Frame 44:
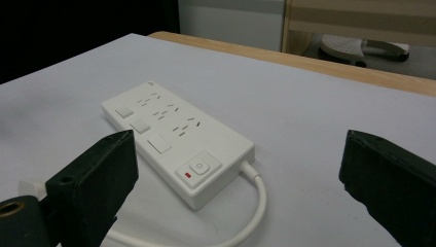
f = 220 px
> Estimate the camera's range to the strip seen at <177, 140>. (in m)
0.241
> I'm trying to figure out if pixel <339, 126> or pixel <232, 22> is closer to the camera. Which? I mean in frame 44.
pixel <339, 126>
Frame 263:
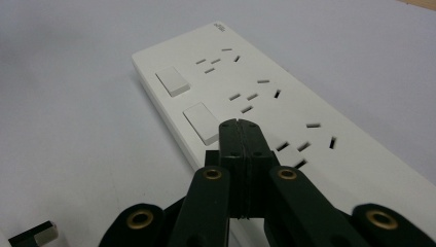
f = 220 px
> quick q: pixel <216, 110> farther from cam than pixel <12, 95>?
No.
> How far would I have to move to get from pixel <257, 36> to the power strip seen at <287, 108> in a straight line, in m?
0.118
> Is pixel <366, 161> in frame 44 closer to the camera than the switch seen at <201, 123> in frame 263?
Yes.
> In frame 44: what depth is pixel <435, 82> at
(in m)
0.357
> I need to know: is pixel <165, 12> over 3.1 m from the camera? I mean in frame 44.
No.
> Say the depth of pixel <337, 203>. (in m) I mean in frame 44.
0.197
